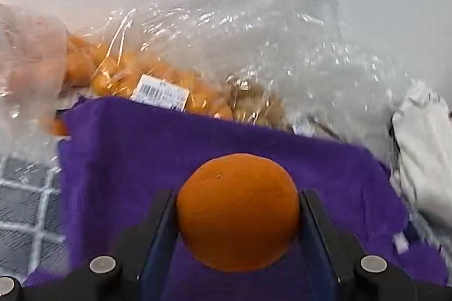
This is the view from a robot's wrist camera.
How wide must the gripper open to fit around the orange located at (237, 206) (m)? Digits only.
0.039

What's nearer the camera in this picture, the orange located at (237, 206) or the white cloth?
orange

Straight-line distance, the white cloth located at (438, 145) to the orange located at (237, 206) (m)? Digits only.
0.428

